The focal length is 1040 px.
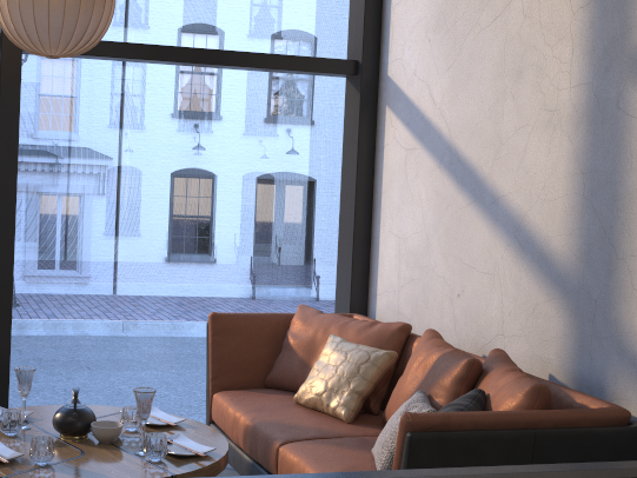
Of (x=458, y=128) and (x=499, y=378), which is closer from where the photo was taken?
(x=499, y=378)

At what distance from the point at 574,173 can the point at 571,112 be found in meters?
0.22

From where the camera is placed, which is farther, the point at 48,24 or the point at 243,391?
the point at 243,391

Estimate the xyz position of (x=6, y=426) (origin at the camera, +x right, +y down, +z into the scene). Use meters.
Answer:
(-1.14, 0.69, 3.74)

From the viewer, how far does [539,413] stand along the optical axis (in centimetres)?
328

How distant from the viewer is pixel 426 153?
491cm

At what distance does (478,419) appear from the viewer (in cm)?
319

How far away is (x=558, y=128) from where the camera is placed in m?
3.95

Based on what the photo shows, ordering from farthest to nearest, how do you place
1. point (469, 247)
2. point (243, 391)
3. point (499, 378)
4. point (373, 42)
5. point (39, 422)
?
1. point (373, 42)
2. point (243, 391)
3. point (469, 247)
4. point (39, 422)
5. point (499, 378)

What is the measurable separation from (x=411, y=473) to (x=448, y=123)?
2.84 metres

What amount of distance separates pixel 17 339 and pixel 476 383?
7.73ft

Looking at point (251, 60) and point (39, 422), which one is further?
point (251, 60)

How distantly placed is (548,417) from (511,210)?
1156mm

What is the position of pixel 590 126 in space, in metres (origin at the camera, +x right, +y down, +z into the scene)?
(0.95, -0.40, 3.77)

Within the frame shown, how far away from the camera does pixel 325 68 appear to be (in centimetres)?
536

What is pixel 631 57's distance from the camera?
3572 millimetres

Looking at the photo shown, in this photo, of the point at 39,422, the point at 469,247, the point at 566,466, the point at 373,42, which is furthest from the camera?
the point at 373,42

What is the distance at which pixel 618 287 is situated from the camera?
3618mm

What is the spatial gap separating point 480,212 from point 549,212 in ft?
1.60

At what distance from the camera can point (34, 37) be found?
12.4ft

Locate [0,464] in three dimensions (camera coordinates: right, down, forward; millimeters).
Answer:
(-1053, 749, 3404)

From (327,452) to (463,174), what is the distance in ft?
4.53

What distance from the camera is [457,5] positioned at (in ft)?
15.3
